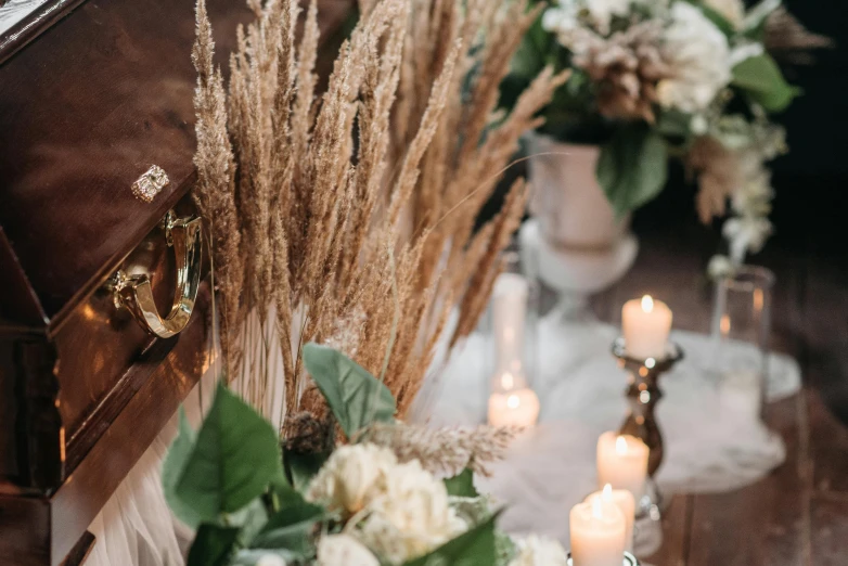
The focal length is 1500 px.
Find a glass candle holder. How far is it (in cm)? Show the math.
Location: (513, 346)
Opposite edges: (511, 424), (513, 251)
Size in the image = √((513 − 511)² + (424 − 251)²) = 173 px
Actual size ≈ 27.6 cm
Distance = focal length × actual size / size in the image = 1500 × 27.6 / 173 = 239.3 cm
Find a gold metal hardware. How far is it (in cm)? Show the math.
Location: (185, 281)
Opposite edges: (142, 326), (197, 218)
Size in the image = √((197 − 142)² + (326 − 218)²) = 121 px
Actual size ≈ 11.7 cm
Distance = focal length × actual size / size in the image = 1500 × 11.7 / 121 = 145.0 cm
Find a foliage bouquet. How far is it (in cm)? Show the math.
Location: (338, 484)
Opposite edges: (166, 464), (563, 552)
Size in the image = √((563 − 166)² + (552 − 464)²) = 407 px
Actual size ≈ 34.5 cm
Distance = focal length × actual size / size in the image = 1500 × 34.5 / 407 = 127.1 cm
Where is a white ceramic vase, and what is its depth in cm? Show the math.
Location: (573, 223)
Opposite edges: (551, 139), (583, 308)
Size in the image = √((583 − 551)² + (308 − 139)²) = 172 px
Actual size ≈ 28.7 cm
Distance = focal length × actual size / size in the image = 1500 × 28.7 / 172 = 250.3 cm
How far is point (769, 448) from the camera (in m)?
2.377
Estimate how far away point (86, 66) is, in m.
1.440
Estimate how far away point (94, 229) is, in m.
1.359
